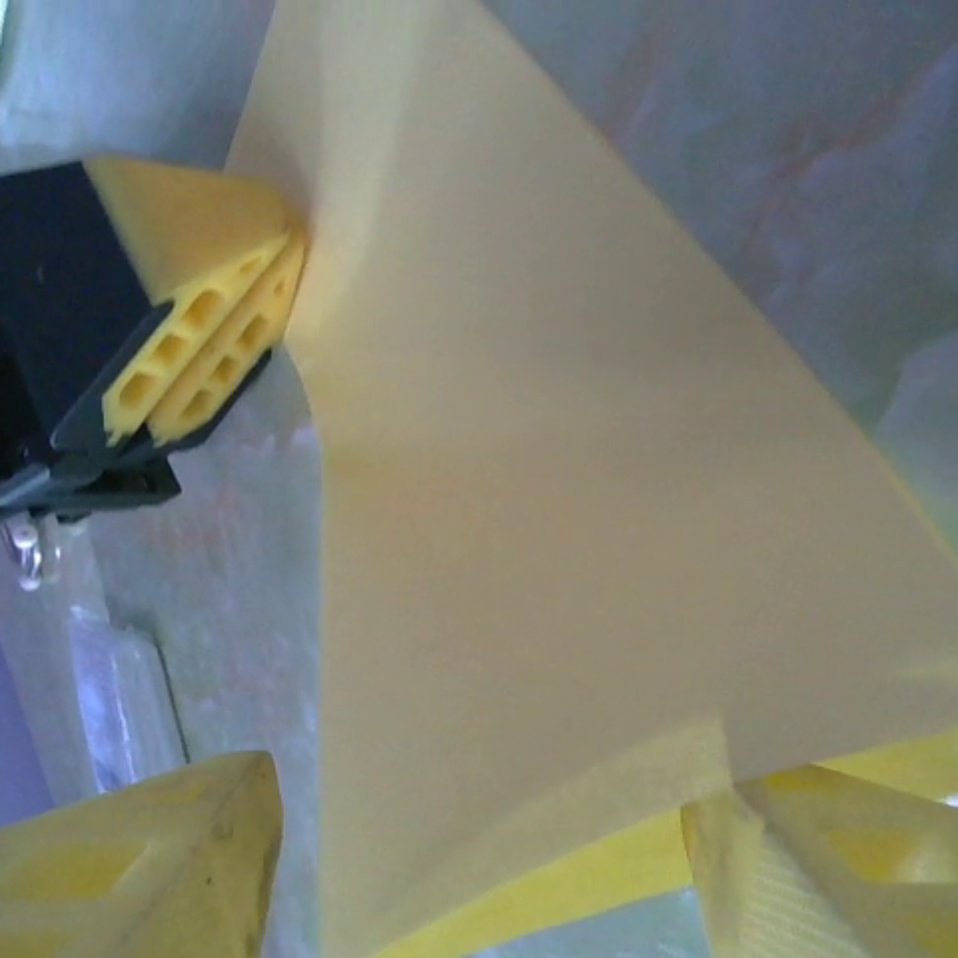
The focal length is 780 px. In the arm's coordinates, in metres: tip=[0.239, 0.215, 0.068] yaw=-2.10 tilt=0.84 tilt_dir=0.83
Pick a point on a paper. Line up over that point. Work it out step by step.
Paper: at (631, 579)
Spot straight below the gripper: (724, 634)
Offset right in the image ~ -0.019 m
Offset up in the image ~ 0.004 m
Image right, in the arm's axes = (cos(yaw), sin(yaw)) = (cos(-2.10), sin(-2.10)) = (-0.505, -0.863)
Image up, in the arm's axes = (-sin(yaw), cos(yaw)) = (0.863, -0.505)
Move = offset right * image right + offset up * image up = -0.019 * (-0.505, -0.863) + 0.004 * (0.863, -0.505) = (0.013, 0.014) m
New position = tip + move = (0.239, 0.215) + (0.013, 0.014) = (0.252, 0.229) m
Length of the move = sqrt(0.013**2 + 0.014**2) = 0.019 m
Lined up to begin with (within 0.02 m)? 0.019 < 0.02, so yes
